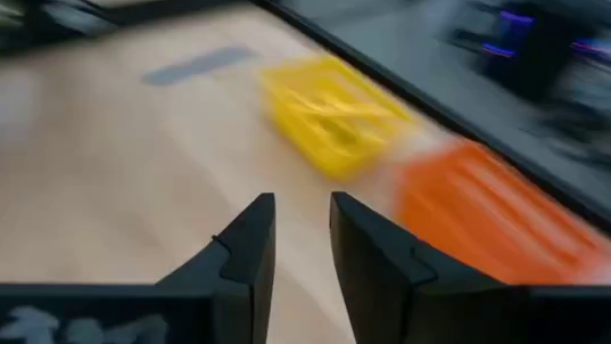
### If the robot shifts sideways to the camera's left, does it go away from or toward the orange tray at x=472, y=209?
away from

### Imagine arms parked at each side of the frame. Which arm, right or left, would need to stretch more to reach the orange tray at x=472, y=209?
left

